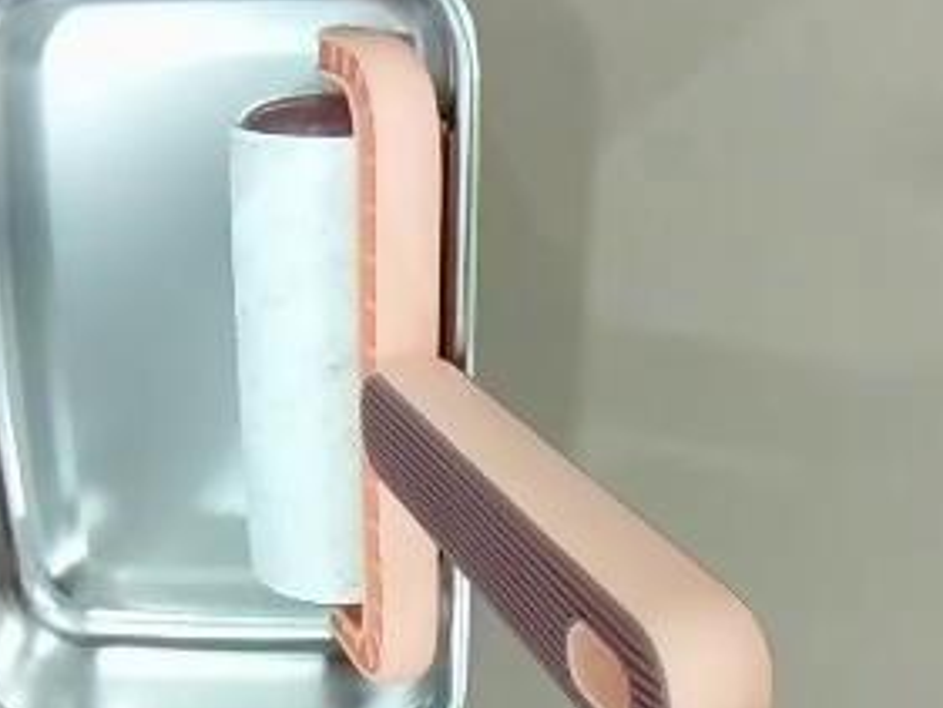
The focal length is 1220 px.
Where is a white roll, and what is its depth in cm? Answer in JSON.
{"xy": [296, 182], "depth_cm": 22.1}
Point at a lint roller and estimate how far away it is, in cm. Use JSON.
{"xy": [652, 649], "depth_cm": 14.3}
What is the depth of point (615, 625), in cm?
14.9
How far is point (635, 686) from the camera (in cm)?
14.8
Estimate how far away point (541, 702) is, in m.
0.328
